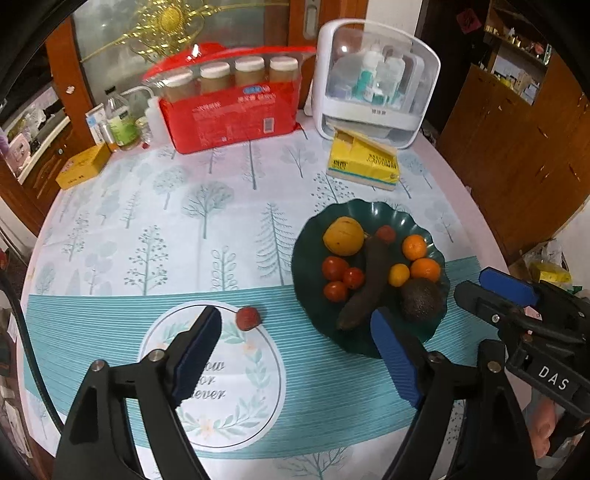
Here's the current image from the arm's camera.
The direct distance between the patterned tablecloth seen at (148, 229) and the yellow tissue pack seen at (363, 164) works out to 39 centimeters.
The distance between the lens and the white storage case seen at (376, 81) is 36 centimeters.
The estimated depth of the patterned tablecloth seen at (148, 229) from the camera is 33 centimeters.
Weighing the yellow tissue pack seen at (363, 164) against the white printed circle seen at (221, 377) for camera distance, the nearer is the white printed circle.
The long dark brown fruit seen at (369, 281) appears at a camera distance of 27 centimeters.
A string stretched from the small yellow citrus seen at (399, 275) to the white printed circle seen at (221, 377) would measure 26 centimeters.
Along the camera's viewing axis, the dark avocado seen at (421, 299) is 24 centimeters out.
